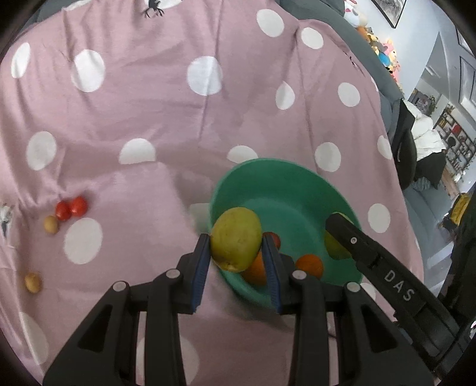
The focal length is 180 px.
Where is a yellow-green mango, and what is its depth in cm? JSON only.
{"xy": [236, 243], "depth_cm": 10.5}
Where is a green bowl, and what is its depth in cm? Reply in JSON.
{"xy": [285, 184], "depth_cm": 27.3}
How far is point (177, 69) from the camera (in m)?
0.22
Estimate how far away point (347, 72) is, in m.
0.34
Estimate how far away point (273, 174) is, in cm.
25.9
